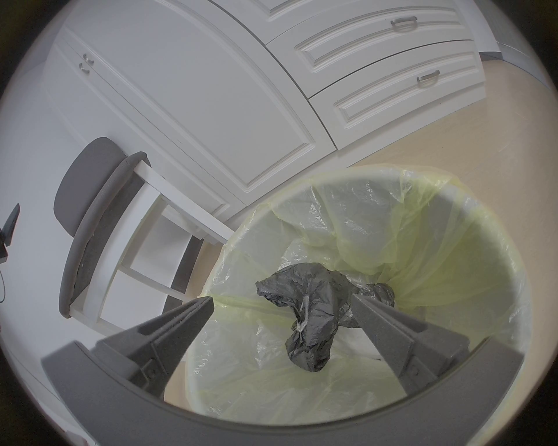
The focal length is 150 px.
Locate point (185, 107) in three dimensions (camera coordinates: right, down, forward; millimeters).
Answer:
(-278, -344, 333)

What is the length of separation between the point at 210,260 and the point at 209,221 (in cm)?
56.2

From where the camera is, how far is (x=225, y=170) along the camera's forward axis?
0.499m

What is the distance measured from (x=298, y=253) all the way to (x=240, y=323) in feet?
0.331

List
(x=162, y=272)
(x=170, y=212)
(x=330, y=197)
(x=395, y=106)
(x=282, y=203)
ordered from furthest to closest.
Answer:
(x=162, y=272), (x=170, y=212), (x=395, y=106), (x=282, y=203), (x=330, y=197)

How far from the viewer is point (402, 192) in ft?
0.262

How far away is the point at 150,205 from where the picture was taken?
226 millimetres

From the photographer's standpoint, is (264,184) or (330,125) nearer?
(330,125)

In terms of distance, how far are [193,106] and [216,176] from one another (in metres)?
0.249

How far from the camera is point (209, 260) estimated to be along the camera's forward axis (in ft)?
2.585

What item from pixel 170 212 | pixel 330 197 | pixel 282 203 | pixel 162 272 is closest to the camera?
pixel 330 197

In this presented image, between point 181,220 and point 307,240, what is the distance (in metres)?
0.736

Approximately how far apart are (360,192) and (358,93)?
421mm

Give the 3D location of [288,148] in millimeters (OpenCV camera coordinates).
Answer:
(29, -235, 443)

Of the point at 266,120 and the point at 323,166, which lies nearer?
the point at 266,120

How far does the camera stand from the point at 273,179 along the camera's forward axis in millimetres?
525

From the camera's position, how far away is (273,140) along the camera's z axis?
0.424 metres

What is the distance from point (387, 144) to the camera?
16.05 inches

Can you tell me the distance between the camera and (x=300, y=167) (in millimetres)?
487

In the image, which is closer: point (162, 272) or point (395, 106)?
point (395, 106)

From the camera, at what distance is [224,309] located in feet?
0.457

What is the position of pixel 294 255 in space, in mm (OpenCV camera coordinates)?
(18, 36, 172)

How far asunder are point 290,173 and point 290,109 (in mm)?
209
